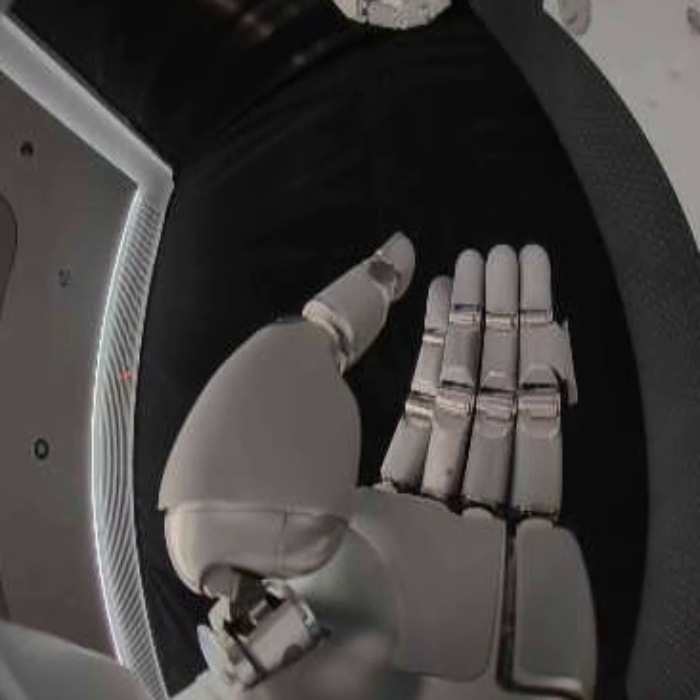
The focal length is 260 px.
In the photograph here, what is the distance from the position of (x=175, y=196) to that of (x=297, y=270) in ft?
4.38

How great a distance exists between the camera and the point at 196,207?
1.23 meters

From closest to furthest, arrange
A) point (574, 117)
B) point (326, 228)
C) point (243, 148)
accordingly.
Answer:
point (574, 117)
point (326, 228)
point (243, 148)

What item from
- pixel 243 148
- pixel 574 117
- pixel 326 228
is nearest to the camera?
pixel 574 117

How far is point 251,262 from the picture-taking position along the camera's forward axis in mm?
931

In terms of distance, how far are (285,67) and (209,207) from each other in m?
0.71

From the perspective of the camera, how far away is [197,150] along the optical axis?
139.7 centimetres

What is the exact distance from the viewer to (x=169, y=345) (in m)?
1.07

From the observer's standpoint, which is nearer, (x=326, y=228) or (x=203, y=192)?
(x=326, y=228)

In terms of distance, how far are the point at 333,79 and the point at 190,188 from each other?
1.01 metres

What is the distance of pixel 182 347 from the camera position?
3.338ft

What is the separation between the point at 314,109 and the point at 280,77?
1.391ft

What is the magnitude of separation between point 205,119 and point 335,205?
1.19 meters

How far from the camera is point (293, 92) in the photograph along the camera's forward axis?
40.57 inches

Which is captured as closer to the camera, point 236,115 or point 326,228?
point 326,228

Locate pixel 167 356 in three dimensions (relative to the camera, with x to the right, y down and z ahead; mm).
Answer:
(-856, 30, 1059)

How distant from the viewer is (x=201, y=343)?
96.6cm

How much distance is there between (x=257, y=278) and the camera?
35.38 inches

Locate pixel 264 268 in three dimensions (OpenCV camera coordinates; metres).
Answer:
(-0.305, -0.230, 0.891)

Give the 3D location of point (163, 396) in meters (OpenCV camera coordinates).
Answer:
(-0.850, 0.174, 1.017)

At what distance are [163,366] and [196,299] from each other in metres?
0.31

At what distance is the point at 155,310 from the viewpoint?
1.21 m

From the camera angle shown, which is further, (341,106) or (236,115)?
(236,115)
